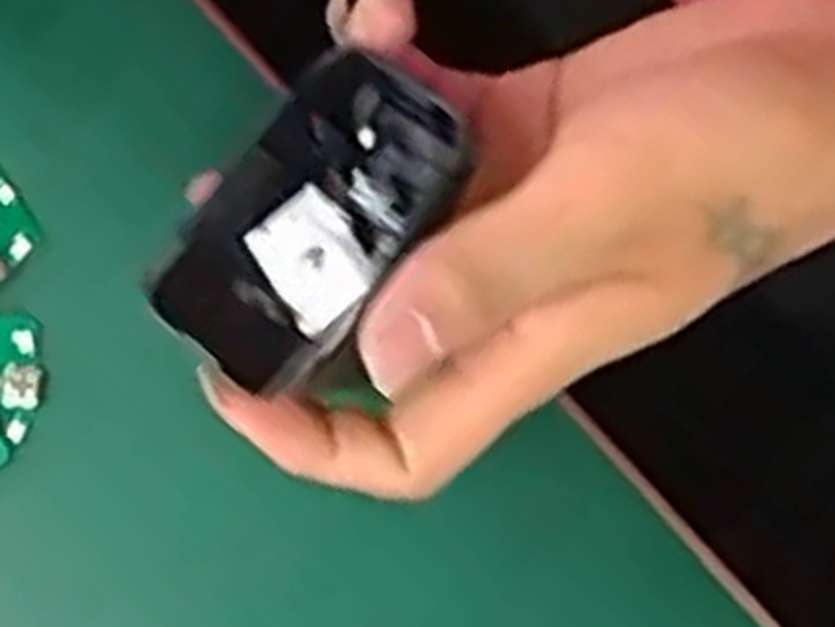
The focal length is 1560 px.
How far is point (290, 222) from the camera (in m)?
0.315
